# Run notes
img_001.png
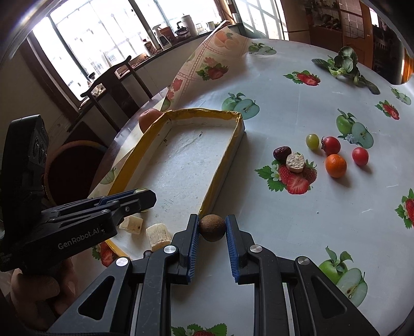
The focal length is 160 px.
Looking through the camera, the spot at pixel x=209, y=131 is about 12 in away.
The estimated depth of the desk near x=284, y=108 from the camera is 11 in.
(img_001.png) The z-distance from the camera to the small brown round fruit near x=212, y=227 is 5 in.
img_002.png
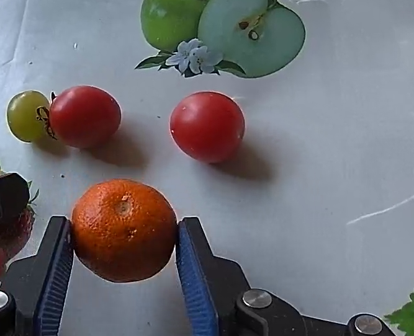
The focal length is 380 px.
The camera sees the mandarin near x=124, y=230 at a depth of 4 in.
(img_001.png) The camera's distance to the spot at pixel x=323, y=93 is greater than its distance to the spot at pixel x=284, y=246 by 3 in.
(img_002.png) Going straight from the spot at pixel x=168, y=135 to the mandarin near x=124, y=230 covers 3 in.
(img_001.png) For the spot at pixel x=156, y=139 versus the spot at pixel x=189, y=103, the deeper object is the spot at pixel x=189, y=103.
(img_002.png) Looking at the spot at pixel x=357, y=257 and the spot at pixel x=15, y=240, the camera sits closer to the spot at pixel x=357, y=257.
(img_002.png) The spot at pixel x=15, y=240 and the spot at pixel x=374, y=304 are 6 in apart.
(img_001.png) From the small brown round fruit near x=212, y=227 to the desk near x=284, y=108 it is 11 in.
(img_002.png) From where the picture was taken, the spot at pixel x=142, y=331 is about 6 in away.
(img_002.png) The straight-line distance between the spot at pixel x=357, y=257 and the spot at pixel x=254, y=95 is 4 in.
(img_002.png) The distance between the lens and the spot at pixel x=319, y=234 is 6 in.
